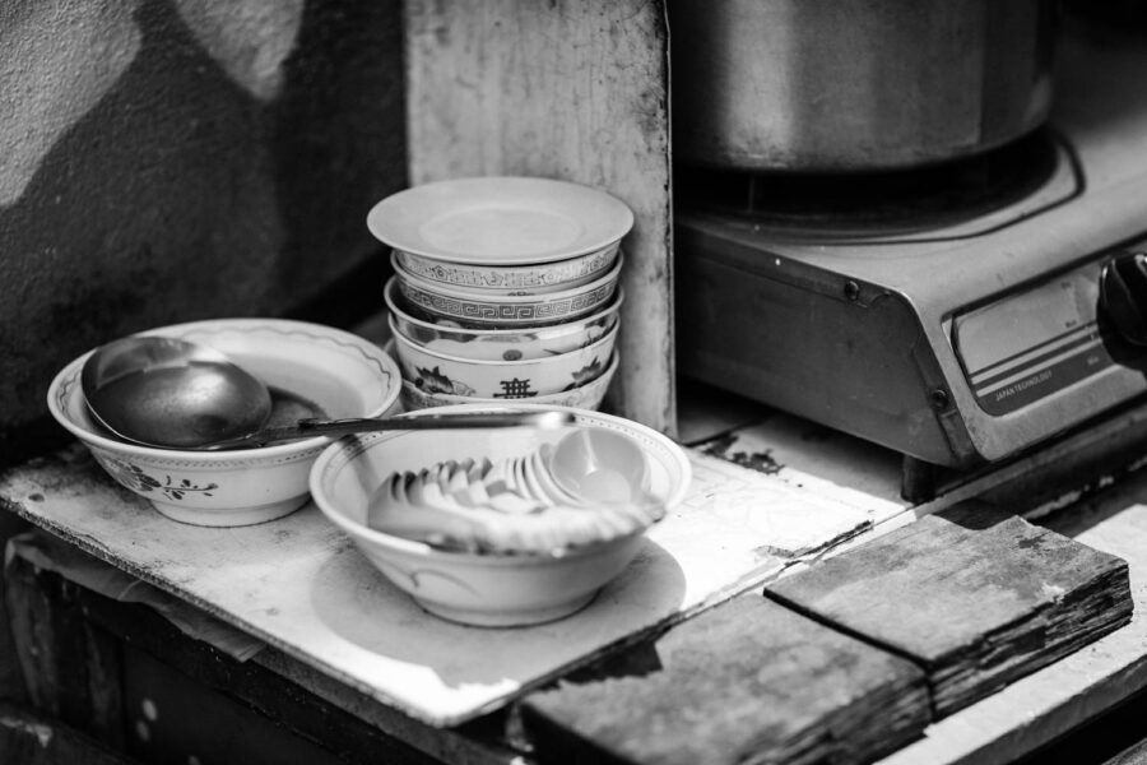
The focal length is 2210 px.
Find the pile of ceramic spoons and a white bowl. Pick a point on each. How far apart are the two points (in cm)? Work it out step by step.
Pile of ceramic spoons: pixel (520, 499), depth ≈ 103.3 cm
White bowl: pixel (479, 570), depth ≈ 99.1 cm
Difference in the image plane ≈ 3.4 cm
Depth difference = 103.3 - 99.1 = 4.2 cm
Total distance = sqrt(difference in the image plane^2 + depth difference^2) = sqrt(3.4^2 + 4.2^2) = 5.4 cm
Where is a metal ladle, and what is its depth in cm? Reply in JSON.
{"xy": [226, 400], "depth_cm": 114.5}
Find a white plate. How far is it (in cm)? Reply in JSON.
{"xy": [500, 219], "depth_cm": 119.3}
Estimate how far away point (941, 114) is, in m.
1.19
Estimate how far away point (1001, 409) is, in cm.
114.0
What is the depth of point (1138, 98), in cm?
141.7
